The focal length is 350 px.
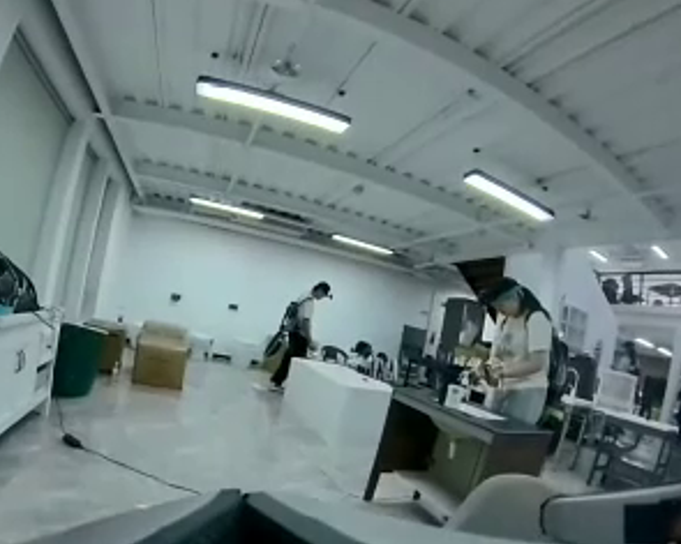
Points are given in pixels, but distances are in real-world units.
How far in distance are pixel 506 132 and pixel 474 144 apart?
1.168ft

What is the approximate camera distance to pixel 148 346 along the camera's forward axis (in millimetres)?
3242

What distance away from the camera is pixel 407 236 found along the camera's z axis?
211.03 inches

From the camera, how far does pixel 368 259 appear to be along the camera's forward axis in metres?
5.29

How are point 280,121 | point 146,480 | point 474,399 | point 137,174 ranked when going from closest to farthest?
point 146,480 → point 474,399 → point 280,121 → point 137,174

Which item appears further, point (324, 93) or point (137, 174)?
point (137, 174)

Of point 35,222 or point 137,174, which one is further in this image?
point 137,174

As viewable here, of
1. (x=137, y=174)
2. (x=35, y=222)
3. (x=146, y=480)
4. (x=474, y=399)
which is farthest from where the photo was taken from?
(x=137, y=174)

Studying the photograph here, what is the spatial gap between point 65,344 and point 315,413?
2407 mm

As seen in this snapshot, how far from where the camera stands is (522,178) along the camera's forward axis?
3.77 metres

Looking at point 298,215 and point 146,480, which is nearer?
point 146,480

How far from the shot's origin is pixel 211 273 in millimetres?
4450

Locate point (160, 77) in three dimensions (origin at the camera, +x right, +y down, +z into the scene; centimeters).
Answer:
(-146.8, -179.1, 265.7)

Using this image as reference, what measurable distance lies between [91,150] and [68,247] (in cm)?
119.7

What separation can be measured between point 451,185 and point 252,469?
12.458 ft

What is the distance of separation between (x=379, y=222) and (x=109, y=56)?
3951 mm

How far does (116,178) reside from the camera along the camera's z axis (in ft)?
12.62

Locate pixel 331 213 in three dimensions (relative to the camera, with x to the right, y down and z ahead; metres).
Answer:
(-0.118, -0.828, 4.997)

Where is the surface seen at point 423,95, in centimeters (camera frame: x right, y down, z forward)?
(69.2, -138.5, 275.0)

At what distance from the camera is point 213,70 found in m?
2.60

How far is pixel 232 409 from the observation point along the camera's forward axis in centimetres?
324.2

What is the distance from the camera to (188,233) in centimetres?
438.7

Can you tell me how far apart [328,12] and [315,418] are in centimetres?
325.8
